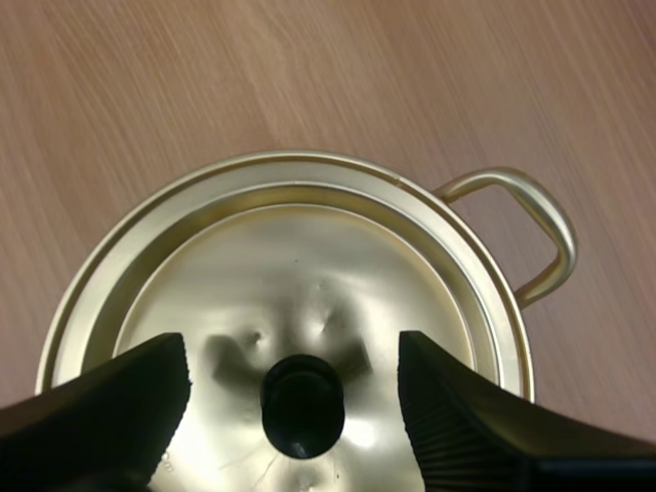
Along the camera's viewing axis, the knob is 4.5in out.
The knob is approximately 0.9in in width.
